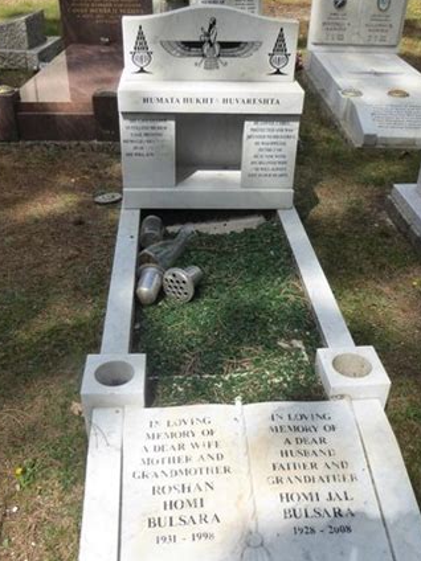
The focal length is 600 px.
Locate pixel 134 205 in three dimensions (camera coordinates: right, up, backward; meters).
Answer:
(-0.62, 0.60, -4.92)

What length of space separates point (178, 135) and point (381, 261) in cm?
206

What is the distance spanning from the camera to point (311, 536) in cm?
236

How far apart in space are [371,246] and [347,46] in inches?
227

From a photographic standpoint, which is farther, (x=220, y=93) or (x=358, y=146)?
(x=358, y=146)

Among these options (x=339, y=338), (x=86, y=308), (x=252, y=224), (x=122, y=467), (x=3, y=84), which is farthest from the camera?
(x=3, y=84)

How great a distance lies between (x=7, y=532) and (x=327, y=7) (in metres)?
8.98

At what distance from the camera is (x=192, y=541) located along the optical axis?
2337mm

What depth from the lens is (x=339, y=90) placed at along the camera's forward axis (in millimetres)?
7916

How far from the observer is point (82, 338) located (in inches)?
153

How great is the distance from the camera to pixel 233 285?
419 centimetres

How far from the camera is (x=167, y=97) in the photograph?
4523 millimetres

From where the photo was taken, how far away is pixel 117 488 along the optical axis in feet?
8.23

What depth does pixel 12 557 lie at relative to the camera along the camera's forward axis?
99.1 inches

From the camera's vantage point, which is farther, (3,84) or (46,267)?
(3,84)

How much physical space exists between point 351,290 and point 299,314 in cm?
76

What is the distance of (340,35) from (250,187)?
18.9 feet

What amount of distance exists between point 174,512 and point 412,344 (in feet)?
6.96

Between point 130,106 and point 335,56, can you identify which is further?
point 335,56

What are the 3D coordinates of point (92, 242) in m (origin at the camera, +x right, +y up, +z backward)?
(-1.01, 0.32, -5.10)

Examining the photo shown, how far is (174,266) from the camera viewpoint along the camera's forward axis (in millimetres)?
4372

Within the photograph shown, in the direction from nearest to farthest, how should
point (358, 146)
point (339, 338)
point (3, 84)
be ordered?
1. point (339, 338)
2. point (358, 146)
3. point (3, 84)

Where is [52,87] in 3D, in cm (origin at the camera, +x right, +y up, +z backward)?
(-197, 238, -761)
